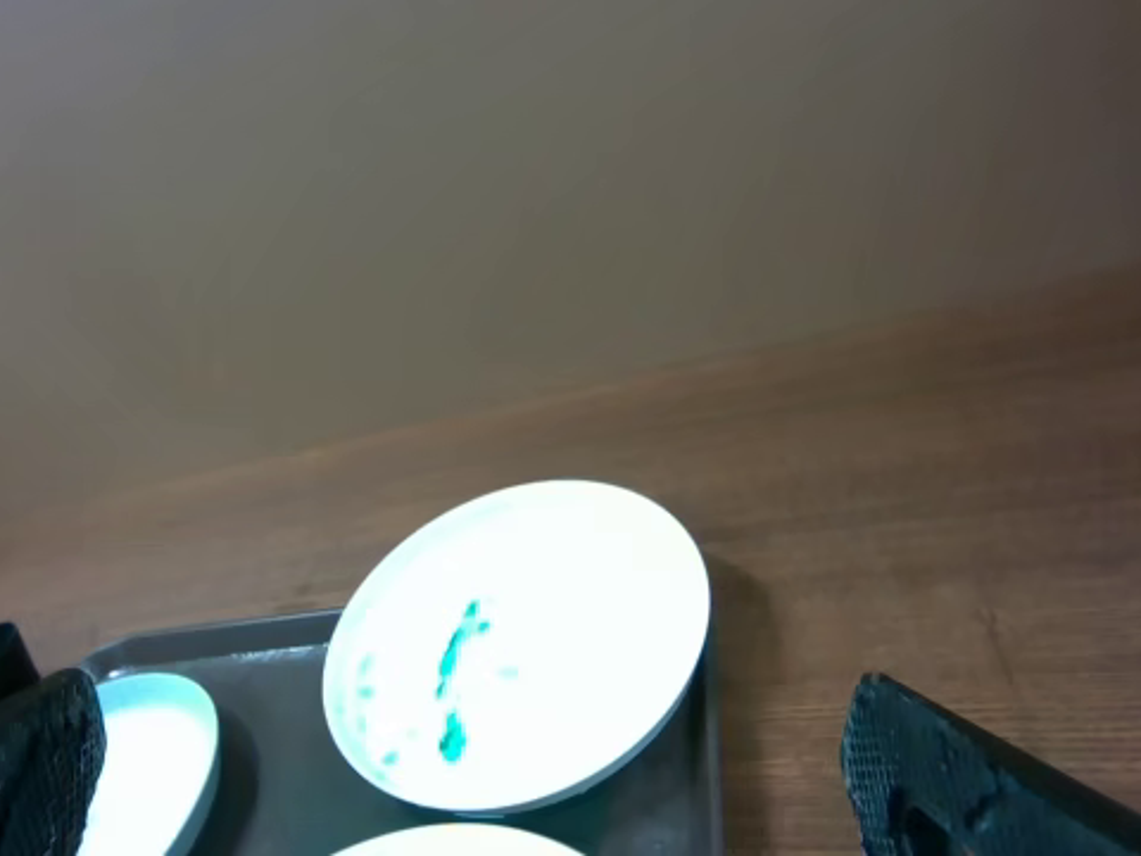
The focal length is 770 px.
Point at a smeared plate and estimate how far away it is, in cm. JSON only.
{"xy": [519, 633], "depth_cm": 36.8}
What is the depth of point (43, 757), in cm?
8.2
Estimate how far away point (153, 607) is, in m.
0.556
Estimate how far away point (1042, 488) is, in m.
0.354
